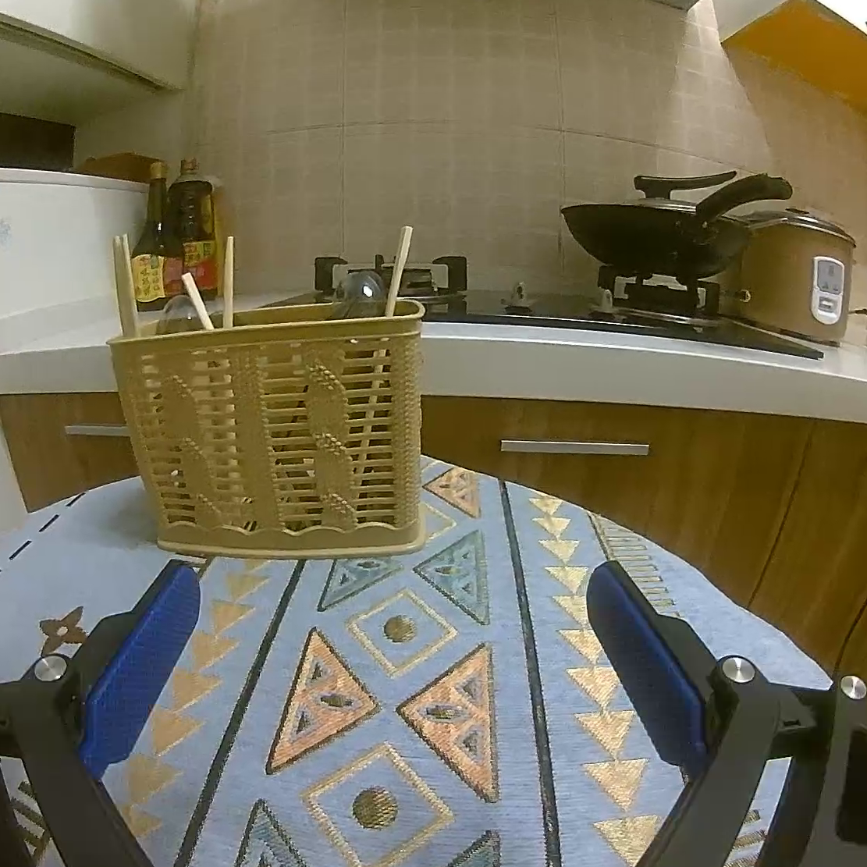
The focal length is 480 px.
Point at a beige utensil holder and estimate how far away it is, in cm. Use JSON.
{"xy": [274, 431], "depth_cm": 25.7}
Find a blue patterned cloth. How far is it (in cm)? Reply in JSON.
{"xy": [408, 748], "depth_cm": 16.5}
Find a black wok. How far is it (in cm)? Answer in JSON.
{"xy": [660, 234], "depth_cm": 52.1}
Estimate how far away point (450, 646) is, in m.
0.22
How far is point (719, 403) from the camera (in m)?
0.37
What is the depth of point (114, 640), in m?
0.07
